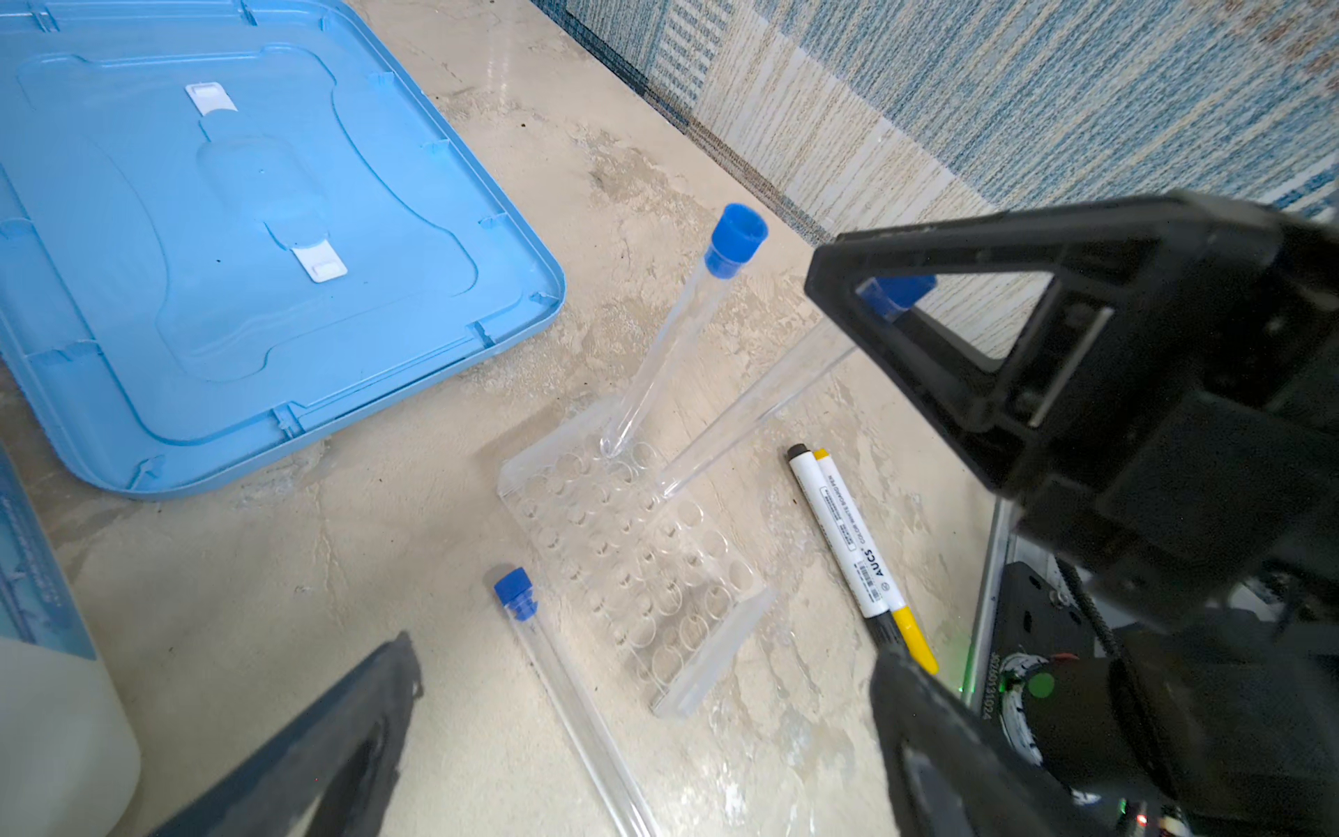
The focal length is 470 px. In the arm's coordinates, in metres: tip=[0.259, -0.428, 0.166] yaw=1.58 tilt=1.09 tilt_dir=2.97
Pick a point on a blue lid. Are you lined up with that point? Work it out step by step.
Blue lid: at (741, 228)
Spot straight below the gripper: (533, 713)
Gap right in the image: about 0.029 m
Gap up in the image: about 0.118 m
Image right, in the arm's axes = (cos(yaw), sin(yaw)) = (cos(1.58), sin(1.58)) = (-0.009, 1.000)
Image up, in the arm's axes = (-sin(yaw), cos(yaw)) = (-1.000, -0.009)
Move = gap right * image right + gap up * image up = 0.029 * (-0.009, 1.000) + 0.118 * (-1.000, -0.009) = (-0.118, 0.028) m
Target = tip + move = (0.259, -0.428) + (-0.118, 0.028) = (0.141, -0.400) m
Distance to move = sqrt((-0.118)^2 + 0.028^2) = 0.121 m
Lined up (within 0.02 m)? 0.121 >= 0.02, so no
